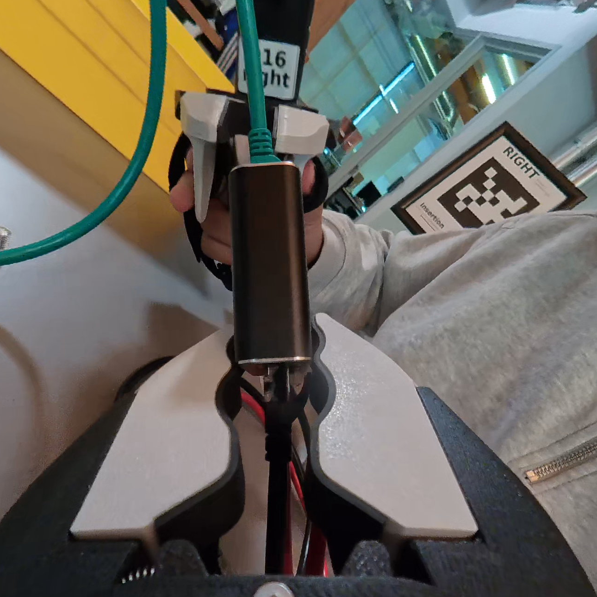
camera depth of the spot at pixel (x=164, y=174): 39.1 cm
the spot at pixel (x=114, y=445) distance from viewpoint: 7.3 cm
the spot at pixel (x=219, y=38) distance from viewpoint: 151.2 cm
